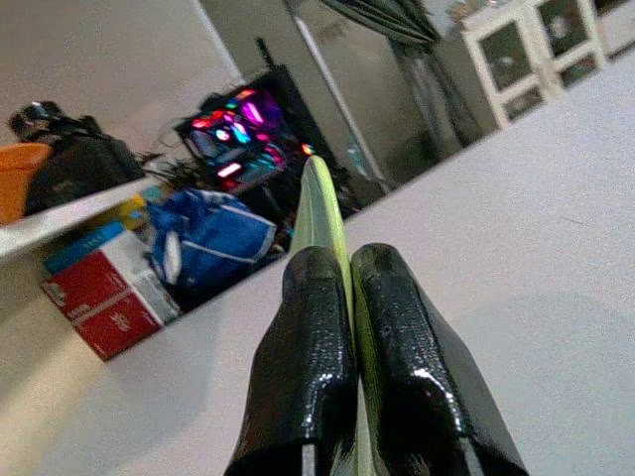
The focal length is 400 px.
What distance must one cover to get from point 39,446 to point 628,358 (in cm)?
79.4

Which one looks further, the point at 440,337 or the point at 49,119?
the point at 49,119

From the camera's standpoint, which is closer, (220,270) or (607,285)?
(607,285)

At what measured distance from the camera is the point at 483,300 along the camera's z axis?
32.9 centimetres

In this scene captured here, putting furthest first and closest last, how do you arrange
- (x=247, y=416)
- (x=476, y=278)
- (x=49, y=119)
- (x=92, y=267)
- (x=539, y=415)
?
(x=49, y=119), (x=92, y=267), (x=476, y=278), (x=539, y=415), (x=247, y=416)

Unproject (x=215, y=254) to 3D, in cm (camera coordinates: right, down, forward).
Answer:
(-22.9, 4.2, 91.1)

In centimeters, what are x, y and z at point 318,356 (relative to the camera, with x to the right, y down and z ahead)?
(0.0, 1.9, 6.2)

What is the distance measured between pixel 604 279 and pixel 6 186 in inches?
27.71

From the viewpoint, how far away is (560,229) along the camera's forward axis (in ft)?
1.17

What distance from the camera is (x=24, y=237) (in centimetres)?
58.1

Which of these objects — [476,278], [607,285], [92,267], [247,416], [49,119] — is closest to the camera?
[247,416]

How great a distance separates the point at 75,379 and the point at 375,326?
91.6 cm

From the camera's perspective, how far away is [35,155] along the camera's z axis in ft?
1.91

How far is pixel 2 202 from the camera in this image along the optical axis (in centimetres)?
56.6

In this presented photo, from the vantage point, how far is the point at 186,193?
93.1 centimetres

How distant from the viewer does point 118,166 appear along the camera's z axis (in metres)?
1.11

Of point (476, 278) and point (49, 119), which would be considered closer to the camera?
point (476, 278)

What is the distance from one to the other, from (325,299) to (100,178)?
112.5 cm

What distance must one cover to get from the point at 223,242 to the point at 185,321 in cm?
20.7

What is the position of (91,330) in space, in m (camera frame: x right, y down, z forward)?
(-0.491, 0.207, 0.871)

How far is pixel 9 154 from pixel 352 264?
61.7cm

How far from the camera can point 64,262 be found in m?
0.87

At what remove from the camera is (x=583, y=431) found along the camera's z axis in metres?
0.20
